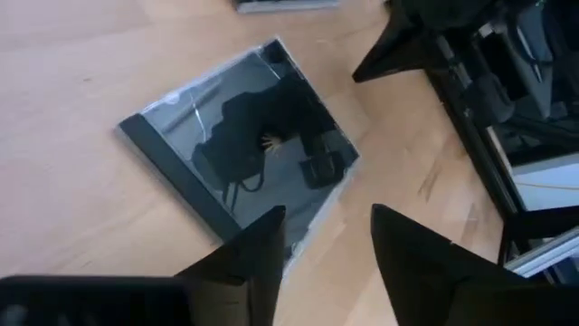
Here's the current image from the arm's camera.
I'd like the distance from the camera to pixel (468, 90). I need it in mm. 210
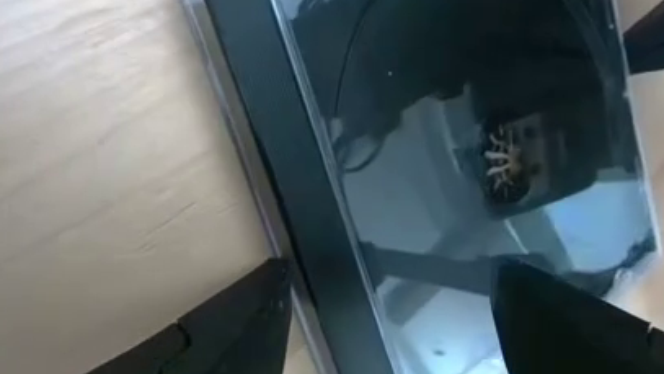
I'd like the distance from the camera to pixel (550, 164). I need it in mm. 150
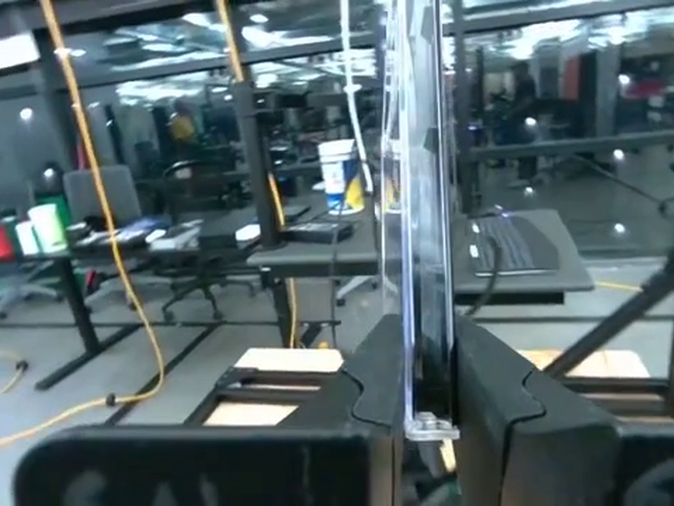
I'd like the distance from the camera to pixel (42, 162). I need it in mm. 3678
